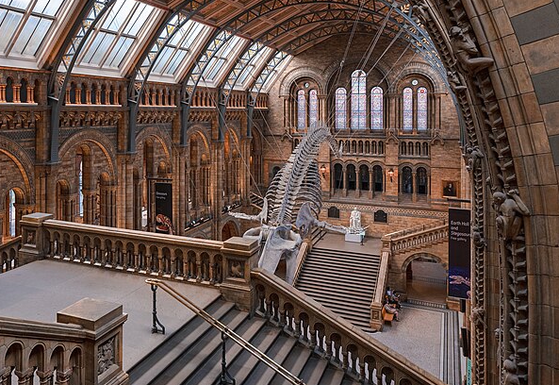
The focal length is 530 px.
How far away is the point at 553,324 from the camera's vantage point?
372 centimetres

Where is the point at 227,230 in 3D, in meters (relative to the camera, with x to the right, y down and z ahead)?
(-3.39, 2.43, 33.86)

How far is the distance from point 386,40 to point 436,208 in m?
10.9

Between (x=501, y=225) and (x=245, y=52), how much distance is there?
27648 millimetres

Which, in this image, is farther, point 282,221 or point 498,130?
point 282,221

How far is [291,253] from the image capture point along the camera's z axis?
19994 millimetres

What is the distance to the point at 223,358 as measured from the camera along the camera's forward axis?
20.6 feet

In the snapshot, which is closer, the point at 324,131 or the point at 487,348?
the point at 487,348

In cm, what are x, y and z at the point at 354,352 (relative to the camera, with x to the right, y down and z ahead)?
(107, 233, 796)

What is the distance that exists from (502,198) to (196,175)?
27.3 meters

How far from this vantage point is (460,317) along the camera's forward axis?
21426mm

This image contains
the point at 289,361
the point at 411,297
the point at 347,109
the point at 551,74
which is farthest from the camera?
the point at 347,109

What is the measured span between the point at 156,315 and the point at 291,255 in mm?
13617

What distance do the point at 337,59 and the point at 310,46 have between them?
2.08 m

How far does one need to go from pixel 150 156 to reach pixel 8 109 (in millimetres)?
10072

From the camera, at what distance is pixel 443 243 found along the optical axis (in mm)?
27722

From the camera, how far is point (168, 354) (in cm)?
636

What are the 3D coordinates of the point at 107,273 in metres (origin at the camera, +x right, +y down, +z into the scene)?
(-2.99, 1.40, 8.95)

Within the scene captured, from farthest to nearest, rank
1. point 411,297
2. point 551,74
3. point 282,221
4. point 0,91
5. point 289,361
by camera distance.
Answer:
point 411,297
point 282,221
point 0,91
point 289,361
point 551,74

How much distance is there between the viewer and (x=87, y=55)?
19104mm

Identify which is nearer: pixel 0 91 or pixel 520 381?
pixel 520 381

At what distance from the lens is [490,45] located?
12.3 ft

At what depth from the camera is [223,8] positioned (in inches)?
910
